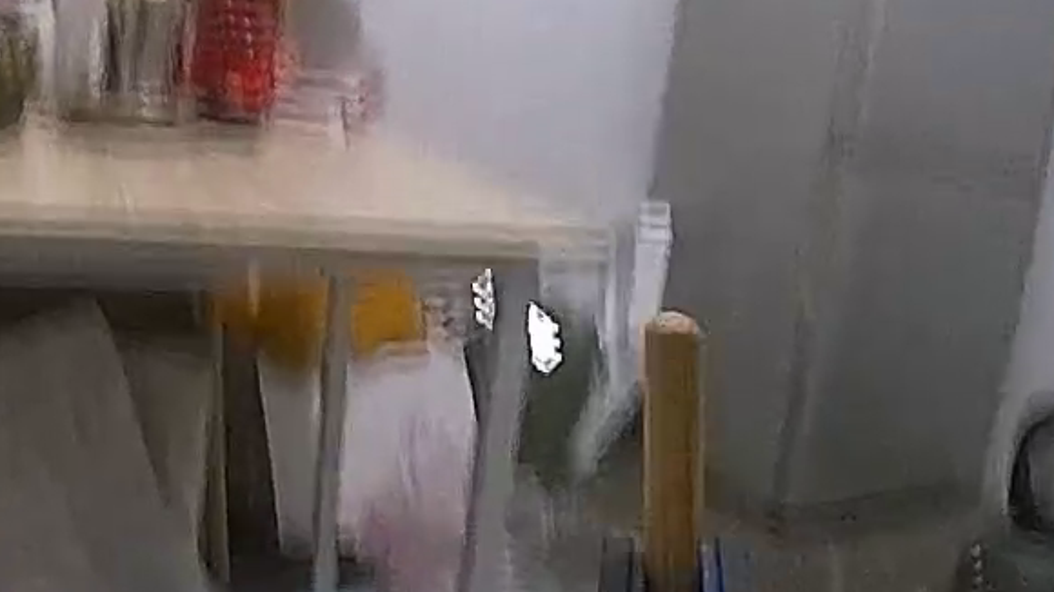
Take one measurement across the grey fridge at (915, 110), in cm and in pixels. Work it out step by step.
Actual span ≈ 84.6 cm
Edges: (671, 70), (1051, 133)
Span in pixels = √((1051 − 671)² + (133 − 70)²) = 385 px
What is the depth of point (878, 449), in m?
2.285
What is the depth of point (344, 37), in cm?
210.3
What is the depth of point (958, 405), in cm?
241.1
